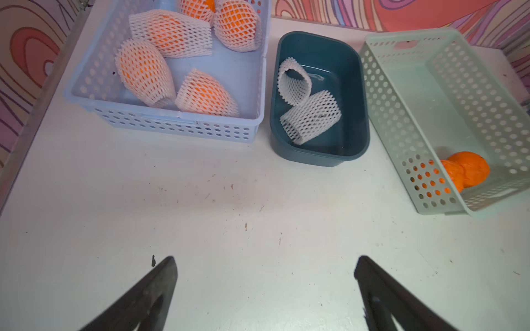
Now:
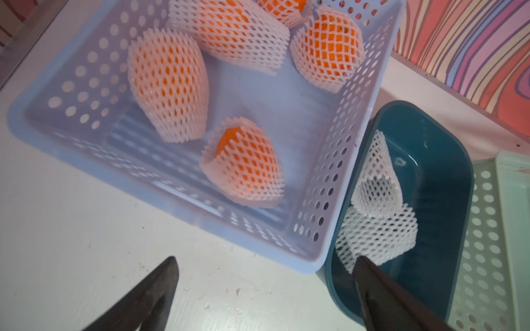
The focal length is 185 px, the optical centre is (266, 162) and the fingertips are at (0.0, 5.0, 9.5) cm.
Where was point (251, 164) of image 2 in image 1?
[203, 86]
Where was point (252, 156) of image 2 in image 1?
[202, 82]
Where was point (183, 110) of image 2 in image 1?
[156, 78]
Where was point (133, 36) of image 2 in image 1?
[115, 52]
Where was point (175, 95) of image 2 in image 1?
[149, 70]
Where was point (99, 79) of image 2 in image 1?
[103, 78]
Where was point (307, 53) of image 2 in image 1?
[224, 29]
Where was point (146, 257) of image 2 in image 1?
[162, 182]
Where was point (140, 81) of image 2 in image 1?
[126, 70]
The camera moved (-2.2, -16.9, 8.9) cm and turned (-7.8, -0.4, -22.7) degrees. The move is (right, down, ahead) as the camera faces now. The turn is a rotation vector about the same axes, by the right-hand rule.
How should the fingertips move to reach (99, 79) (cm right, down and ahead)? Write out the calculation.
Match in image 1: (103, 78)
Lens distortion: small
Corrected for the turn = (103, 78) rotated by (7.8, 0.4, 22.7) degrees = (143, -17)
Parallax in y = -17 - 79 = -96 px
Pixels from centre = -17 - 162 = -179 px
Depth = (focal length * move down - pixels from centre * move ahead) / parallax = (185 * (-16.9) - (-179) * 8.9) / (-96) = (-3126.5 - (-1593.1)) / (-96) = -1533.4 / (-96) = 16.0 cm
Right of the camera ≈ -14.4 cm
Down from the camera ≈ -6.8 cm
From the fingertips = (right, down, depth) - fingertips = (-14.4, -6.8, 16.0) - (0.0, 5.0, 9.5) = (-14.4, -11.8, 6.5) cm
Between the fingers? no
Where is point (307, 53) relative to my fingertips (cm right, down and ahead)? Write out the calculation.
Match in image 1: (224, 29)
Lens distortion: small, but non-square pixels can throw off triangulation
Depth ≈ 22.8 cm
Right of the camera ≈ 5.1 cm
Down from the camera ≈ -12.6 cm
From the fingertips = (right, down, depth) - fingertips = (5.1, -12.6, 22.8) - (0.0, 5.0, 9.5) = (5.1, -17.6, 13.3) cm
Between the fingers? no
